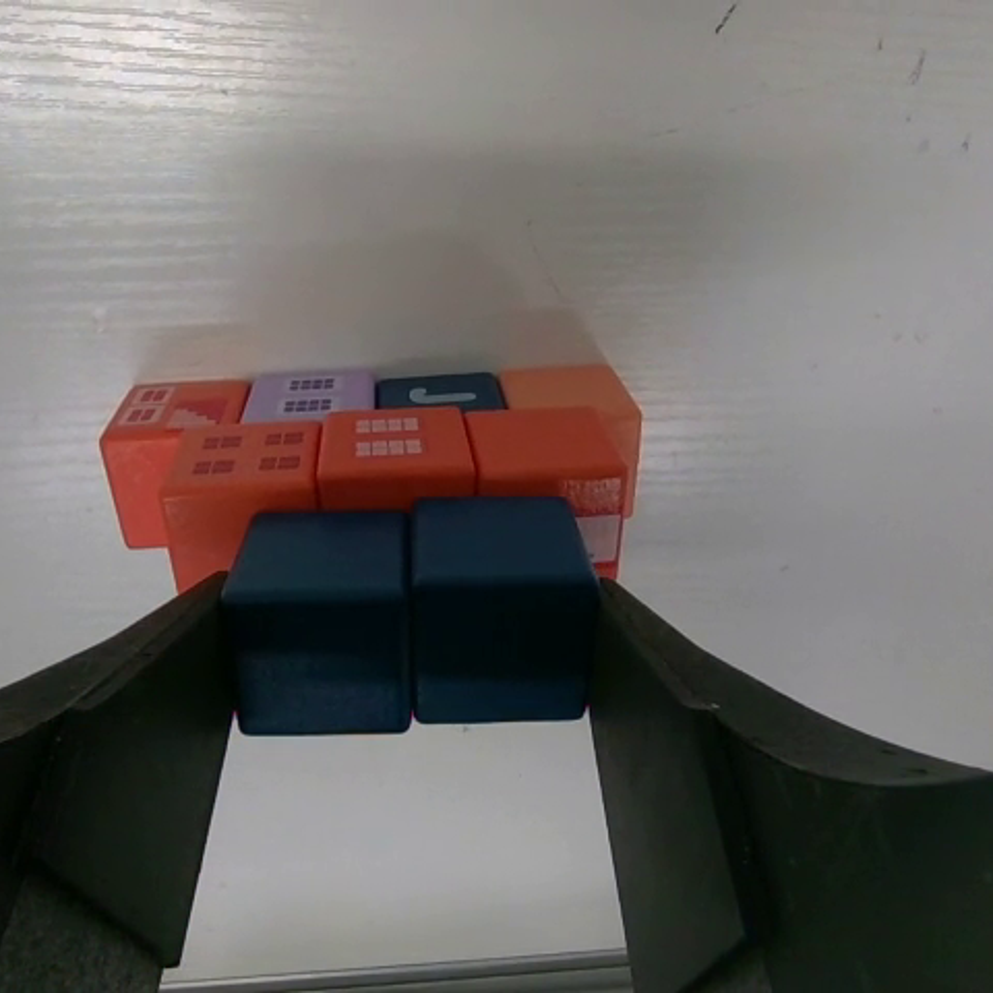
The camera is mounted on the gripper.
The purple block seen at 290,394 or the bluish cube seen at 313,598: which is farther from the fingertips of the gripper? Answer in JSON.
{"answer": "purple block"}
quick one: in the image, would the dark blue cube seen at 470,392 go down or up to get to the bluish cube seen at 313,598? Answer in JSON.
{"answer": "down"}
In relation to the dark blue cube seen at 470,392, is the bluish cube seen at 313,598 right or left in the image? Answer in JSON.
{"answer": "left"}
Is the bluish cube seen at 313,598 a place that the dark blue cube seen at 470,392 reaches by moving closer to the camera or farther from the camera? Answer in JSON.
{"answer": "closer"}
